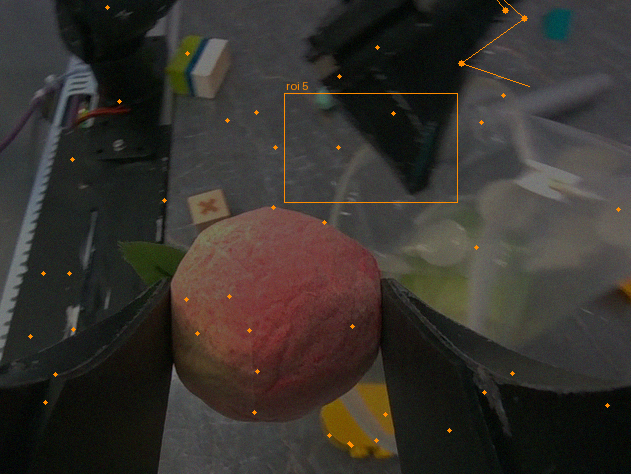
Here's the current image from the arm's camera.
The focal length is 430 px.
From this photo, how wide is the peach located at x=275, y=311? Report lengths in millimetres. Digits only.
64
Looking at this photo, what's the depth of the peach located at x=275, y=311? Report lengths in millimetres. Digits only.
112
